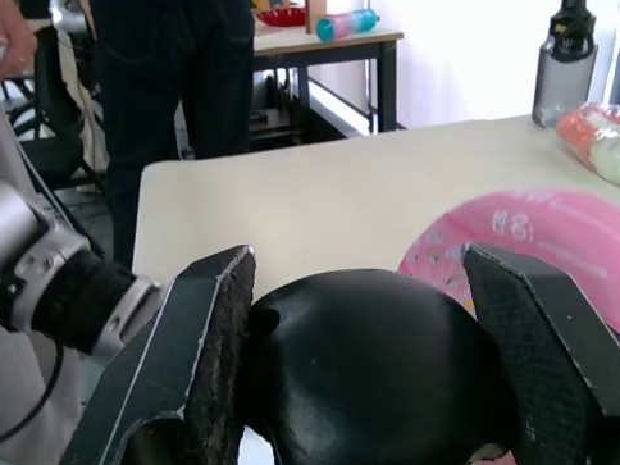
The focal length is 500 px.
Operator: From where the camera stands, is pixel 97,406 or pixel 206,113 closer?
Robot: pixel 97,406
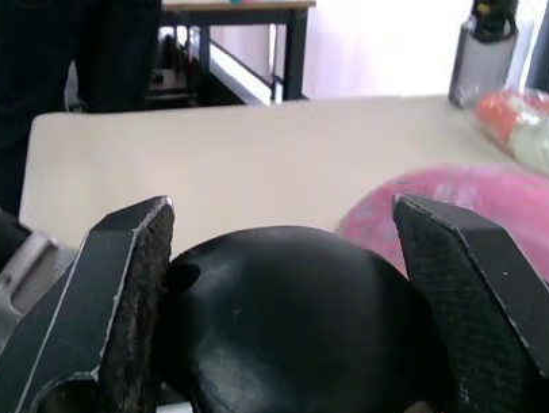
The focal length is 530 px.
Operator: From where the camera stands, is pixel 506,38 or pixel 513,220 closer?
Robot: pixel 513,220
